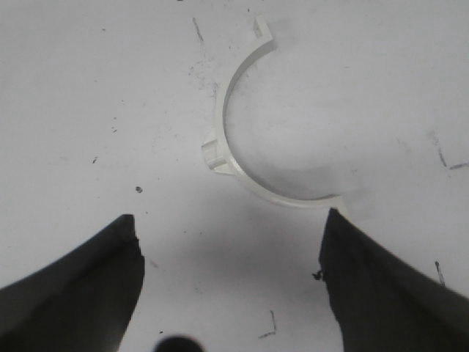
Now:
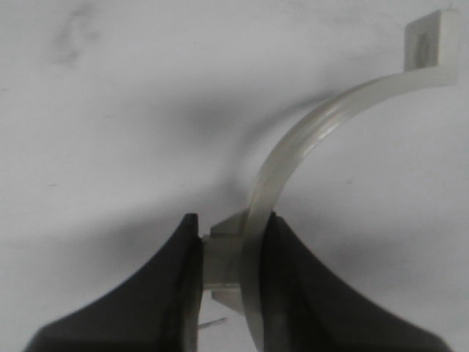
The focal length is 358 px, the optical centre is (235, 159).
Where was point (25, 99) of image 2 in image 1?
[328, 17]
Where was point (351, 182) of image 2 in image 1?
out of view
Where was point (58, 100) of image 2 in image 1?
[348, 17]
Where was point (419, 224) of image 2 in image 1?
out of view
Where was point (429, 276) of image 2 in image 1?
out of view
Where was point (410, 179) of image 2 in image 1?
out of view
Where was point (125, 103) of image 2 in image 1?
[390, 18]
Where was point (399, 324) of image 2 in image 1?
on the gripper
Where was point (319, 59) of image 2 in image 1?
out of view
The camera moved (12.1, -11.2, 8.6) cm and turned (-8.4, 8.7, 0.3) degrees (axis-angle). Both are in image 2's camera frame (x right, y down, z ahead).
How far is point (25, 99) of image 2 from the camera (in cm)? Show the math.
Same point in image 1: (328, 17)
Lens distortion: small
Without the rotation = (328, 17) rotated by (8.4, -8.7, -0.3) degrees = (275, -43)
Disparity in x = 275 - 25 = 250 px
Pixels from centre = 275 - 235 = 40 px
Depth = (focal length * move right - pixels from centre * move ahead) / disparity = (358 * 12.1 - 40 * 8.6) / 250 = (4331.8 - 344) / 250 = 3987.8 / 250 = 16.0 cm
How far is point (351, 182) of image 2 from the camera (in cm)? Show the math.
Same point in image 1: out of view, so can't triangulate
Depth ≈ 17.6 cm
